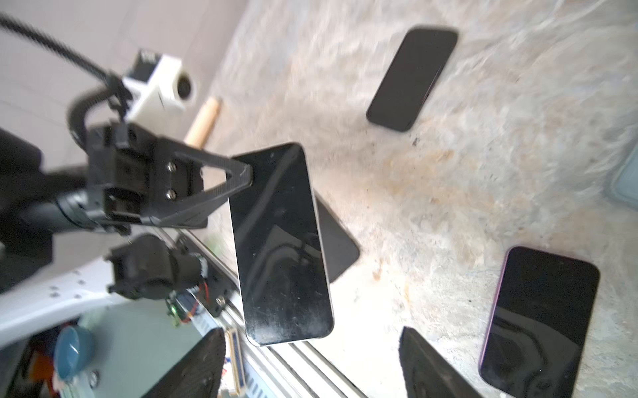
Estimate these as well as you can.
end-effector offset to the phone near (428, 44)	right by 18.8 cm, up by 15.1 cm, forward by 34.6 cm
